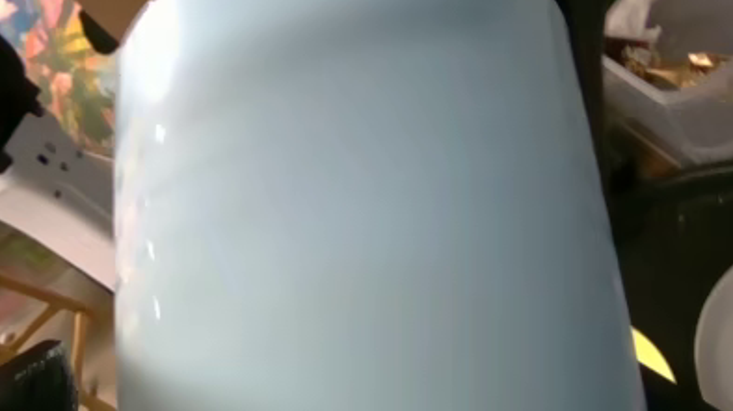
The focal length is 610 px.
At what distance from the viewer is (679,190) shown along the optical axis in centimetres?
48.5

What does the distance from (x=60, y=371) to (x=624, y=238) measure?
47.7cm

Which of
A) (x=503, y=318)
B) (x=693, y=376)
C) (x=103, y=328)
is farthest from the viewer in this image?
(x=103, y=328)

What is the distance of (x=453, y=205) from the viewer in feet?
0.212

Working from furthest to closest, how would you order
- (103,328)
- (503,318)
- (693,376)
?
(103,328), (693,376), (503,318)

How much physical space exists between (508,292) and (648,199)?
47.9cm

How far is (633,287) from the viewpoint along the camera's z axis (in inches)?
18.55

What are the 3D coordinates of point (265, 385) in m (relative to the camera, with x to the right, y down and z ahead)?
(-0.010, 0.018, 0.061)

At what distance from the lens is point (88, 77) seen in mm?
2598

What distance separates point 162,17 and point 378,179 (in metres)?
0.039

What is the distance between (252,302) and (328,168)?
16mm

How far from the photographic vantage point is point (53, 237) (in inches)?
15.12

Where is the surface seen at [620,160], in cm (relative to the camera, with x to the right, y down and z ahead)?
(21.9, -4.0, 53.9)

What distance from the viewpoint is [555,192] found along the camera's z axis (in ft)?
0.236

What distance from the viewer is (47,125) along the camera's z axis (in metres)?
0.366

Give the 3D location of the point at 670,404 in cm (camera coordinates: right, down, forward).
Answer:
(3.7, 2.4, 7.9)

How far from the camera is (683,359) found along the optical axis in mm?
423

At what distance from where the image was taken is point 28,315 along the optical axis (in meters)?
2.146

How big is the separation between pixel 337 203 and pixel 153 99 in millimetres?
30

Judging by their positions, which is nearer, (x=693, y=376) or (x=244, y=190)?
(x=244, y=190)

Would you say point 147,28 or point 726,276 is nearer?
point 147,28

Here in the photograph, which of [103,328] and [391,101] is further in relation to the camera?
[103,328]
